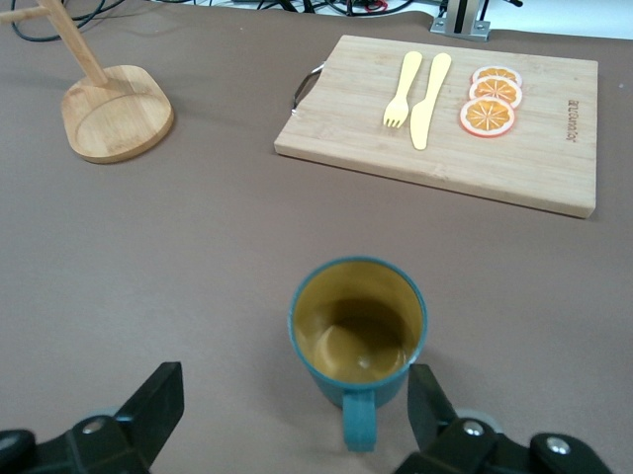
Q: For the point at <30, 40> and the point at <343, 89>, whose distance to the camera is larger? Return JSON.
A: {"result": "point at <30, 40>"}
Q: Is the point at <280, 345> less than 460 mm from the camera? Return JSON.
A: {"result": true}
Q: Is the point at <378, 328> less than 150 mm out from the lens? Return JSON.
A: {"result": false}
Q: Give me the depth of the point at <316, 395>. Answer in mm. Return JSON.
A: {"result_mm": 297}
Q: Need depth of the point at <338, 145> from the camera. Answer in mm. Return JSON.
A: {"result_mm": 426}
